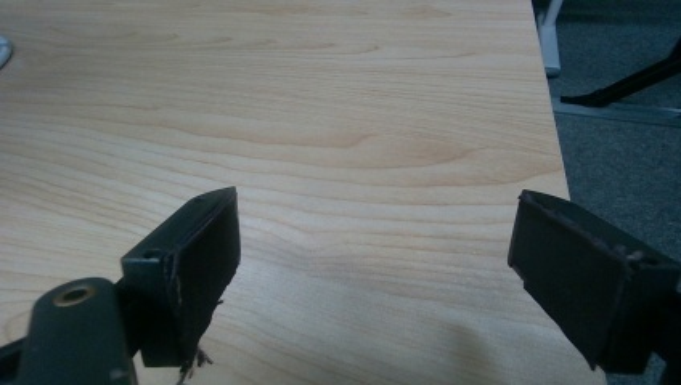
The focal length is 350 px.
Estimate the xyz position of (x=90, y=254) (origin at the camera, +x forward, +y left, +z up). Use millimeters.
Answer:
(145, 104, -26)

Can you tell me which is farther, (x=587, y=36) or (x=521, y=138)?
(x=587, y=36)

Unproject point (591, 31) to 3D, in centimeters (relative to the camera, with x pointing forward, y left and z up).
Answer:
(144.7, -105.3, 67.3)

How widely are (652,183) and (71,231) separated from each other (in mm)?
1184

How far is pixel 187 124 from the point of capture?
0.202m

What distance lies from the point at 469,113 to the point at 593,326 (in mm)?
142

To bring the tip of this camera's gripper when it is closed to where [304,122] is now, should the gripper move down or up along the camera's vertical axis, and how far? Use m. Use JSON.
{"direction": "up", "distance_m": 0.045}

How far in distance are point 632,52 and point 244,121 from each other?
1.690 m

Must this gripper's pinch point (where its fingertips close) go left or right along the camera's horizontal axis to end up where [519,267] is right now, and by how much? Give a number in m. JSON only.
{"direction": "right", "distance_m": 0.038}

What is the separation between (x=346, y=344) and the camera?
114 millimetres

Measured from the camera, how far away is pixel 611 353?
6.5 cm

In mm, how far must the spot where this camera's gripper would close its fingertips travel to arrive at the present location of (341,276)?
32

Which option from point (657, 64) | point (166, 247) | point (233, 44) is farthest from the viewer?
point (657, 64)

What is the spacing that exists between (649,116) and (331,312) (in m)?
1.367

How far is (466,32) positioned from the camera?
25.4 cm

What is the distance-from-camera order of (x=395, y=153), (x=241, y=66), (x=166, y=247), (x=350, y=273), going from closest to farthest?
1. (x=166, y=247)
2. (x=350, y=273)
3. (x=395, y=153)
4. (x=241, y=66)

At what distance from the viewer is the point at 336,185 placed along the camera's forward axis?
0.162 m

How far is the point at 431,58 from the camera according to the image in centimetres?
23.2

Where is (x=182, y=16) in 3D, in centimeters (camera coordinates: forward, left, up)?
(31.2, 14.2, 15.8)

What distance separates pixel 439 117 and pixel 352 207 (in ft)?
0.253

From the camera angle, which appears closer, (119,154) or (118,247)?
(118,247)

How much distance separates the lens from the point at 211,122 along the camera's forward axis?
201mm

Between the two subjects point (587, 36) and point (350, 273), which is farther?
point (587, 36)

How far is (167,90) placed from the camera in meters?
0.229

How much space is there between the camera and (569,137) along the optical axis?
1.032m

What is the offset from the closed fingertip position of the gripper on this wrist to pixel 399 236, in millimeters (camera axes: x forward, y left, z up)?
(28, -15, -11)
